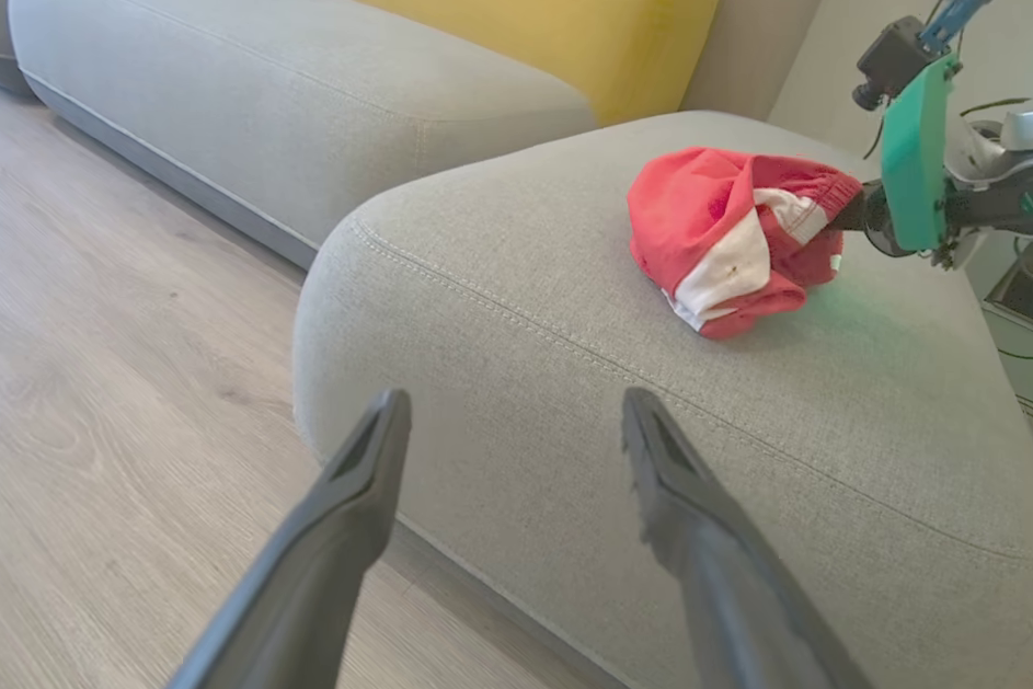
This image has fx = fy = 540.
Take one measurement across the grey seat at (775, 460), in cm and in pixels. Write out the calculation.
Real span: about 49.2 cm
Edges: (419, 179), (1021, 654)
Apparent span = sqrt((1021 - 419)^2 + (654 - 179)^2) = 767 px
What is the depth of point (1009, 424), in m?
0.325
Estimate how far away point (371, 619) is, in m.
0.483
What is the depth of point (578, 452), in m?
0.322
